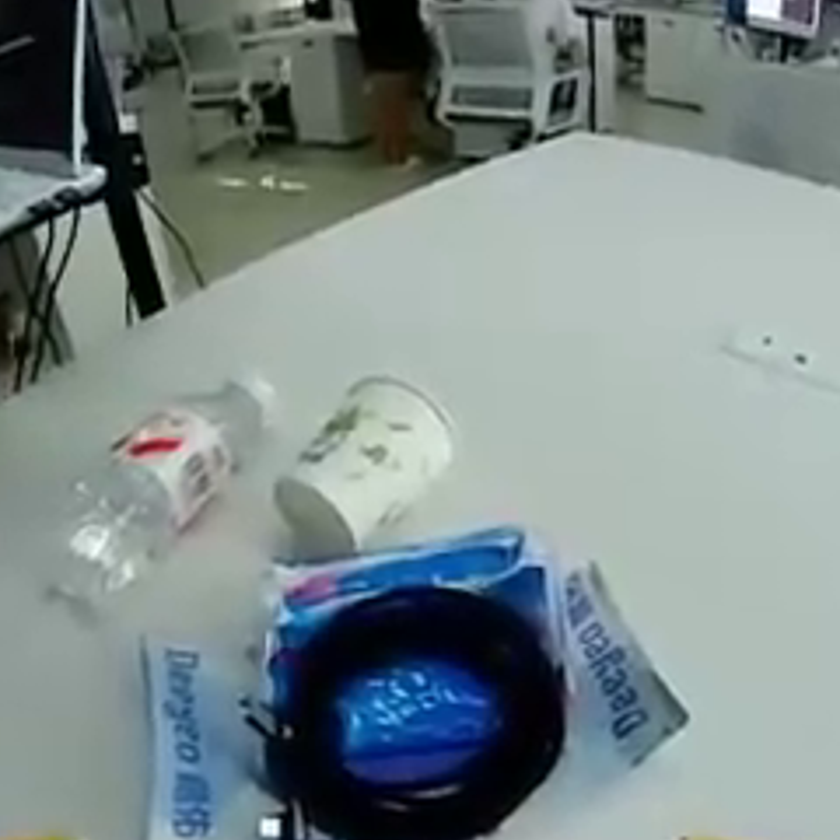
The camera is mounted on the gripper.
| the paper cup breadth | 57 millimetres |
| the bottle span across | 59 millimetres |
| which bigger the bottle vs the paper cup | the bottle |
